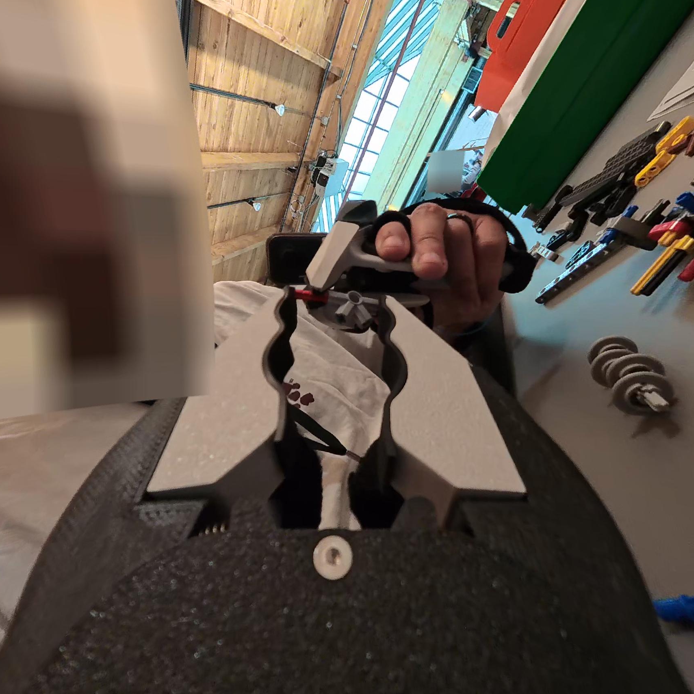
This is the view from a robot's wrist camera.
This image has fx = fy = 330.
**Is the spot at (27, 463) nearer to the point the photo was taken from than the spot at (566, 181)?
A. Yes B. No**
A

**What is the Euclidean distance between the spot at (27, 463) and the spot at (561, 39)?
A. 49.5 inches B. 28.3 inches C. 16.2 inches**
B

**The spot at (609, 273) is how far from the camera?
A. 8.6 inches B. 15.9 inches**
A

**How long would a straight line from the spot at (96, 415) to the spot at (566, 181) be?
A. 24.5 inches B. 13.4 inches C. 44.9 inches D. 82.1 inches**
A

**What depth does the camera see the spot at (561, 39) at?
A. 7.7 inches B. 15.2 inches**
B

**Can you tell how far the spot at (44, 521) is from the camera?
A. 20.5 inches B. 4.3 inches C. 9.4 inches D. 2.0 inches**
C

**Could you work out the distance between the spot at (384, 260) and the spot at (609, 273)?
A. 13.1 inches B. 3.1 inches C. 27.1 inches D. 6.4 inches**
D

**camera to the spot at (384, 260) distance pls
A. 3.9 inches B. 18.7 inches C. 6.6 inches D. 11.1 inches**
C

